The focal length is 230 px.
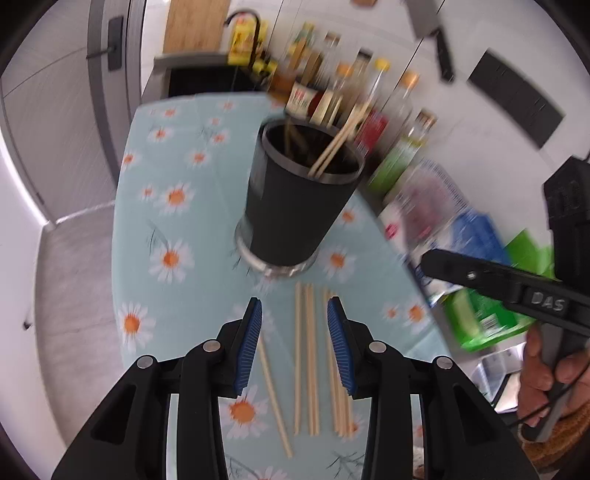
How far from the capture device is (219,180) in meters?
0.354

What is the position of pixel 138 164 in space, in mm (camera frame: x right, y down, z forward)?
(-288, -151, 322)

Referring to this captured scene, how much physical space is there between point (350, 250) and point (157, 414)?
0.335 metres

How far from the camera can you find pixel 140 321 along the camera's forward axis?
211 mm

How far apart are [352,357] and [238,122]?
535 mm

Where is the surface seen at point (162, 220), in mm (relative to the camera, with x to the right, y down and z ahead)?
(-192, -38, 286)

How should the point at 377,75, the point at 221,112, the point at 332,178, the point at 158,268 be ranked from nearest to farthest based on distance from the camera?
the point at 332,178 < the point at 158,268 < the point at 377,75 < the point at 221,112

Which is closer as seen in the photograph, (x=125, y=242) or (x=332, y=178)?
(x=332, y=178)

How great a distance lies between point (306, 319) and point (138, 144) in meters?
0.453

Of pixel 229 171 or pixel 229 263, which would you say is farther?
pixel 229 171

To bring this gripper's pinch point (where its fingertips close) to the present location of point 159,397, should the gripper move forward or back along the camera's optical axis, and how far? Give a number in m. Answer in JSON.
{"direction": "back", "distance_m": 0.076}

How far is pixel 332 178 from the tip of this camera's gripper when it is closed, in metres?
0.104

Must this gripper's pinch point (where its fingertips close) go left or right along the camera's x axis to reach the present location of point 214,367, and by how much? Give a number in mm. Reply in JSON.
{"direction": "left", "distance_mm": 29}

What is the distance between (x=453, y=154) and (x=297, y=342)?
41.1 centimetres

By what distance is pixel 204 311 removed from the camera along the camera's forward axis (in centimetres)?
24.4

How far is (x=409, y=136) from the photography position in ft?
1.126

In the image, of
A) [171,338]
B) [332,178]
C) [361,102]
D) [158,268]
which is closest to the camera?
[332,178]

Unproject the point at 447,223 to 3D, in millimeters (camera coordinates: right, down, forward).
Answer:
(227, -35, 290)

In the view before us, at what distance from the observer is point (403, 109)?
33.8 centimetres

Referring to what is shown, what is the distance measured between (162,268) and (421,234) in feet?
1.257

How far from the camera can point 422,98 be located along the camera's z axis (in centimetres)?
33.2

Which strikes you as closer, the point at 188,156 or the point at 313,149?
the point at 313,149

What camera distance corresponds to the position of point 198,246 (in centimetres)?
28.3

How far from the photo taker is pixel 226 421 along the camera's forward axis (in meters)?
0.183

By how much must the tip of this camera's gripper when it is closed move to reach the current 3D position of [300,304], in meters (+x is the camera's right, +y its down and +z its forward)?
(0.005, 0.038, 0.152)

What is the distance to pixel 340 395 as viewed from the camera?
230mm

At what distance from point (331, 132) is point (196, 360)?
242 millimetres
